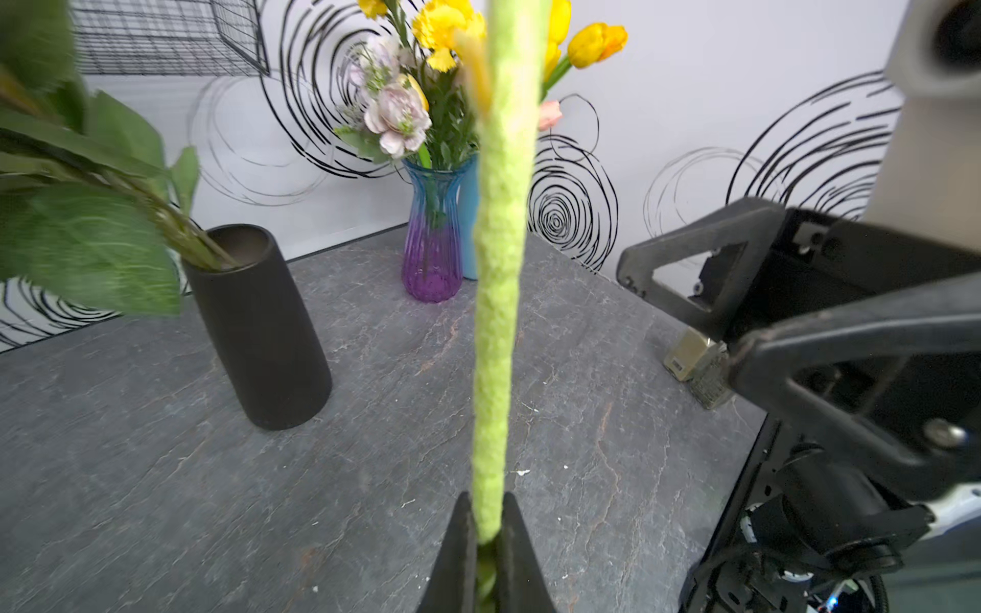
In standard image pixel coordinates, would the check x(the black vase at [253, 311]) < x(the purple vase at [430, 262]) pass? Yes
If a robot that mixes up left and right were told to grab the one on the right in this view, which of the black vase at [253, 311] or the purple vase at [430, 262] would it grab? The black vase
